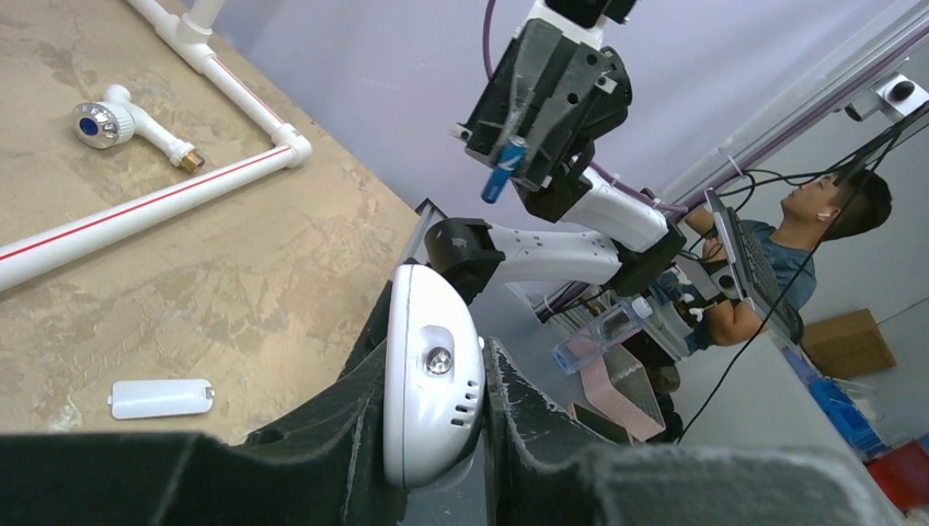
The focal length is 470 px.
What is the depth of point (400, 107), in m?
0.780
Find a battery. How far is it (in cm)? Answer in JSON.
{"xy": [514, 148], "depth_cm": 25.9}
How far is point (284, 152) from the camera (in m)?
0.576
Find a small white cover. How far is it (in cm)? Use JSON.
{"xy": [144, 399], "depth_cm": 31.8}
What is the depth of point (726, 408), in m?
2.592
